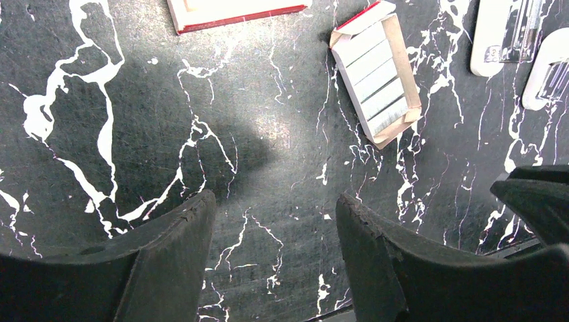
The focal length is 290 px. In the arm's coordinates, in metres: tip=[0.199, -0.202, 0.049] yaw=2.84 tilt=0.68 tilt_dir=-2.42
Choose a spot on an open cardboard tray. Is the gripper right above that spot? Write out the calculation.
Open cardboard tray: at (377, 74)
Going straight down, the gripper lands at: (252, 175)
Gap right in the image ≈ 0.083 m
Gap up in the image ≈ 0.060 m
Image right, in the arm's axes = (cos(yaw), sin(yaw)) = (cos(2.84), sin(2.84)) = (-0.955, 0.297)
Image up, in the arm's axes = (-sin(yaw), cos(yaw)) = (-0.297, -0.955)
Move = gap right × image right + gap up × image up = 0.083 × (-0.955, 0.297) + 0.060 × (-0.297, -0.955) = (-0.097, -0.033) m
Target = tip + move = (0.199, -0.202) + (-0.097, -0.033) = (0.102, -0.235) m
Length of the move = √((-0.097)² + (-0.033)²) = 0.102 m
Lined up (within 0.02 m)? 0.102 ≥ 0.02, so no
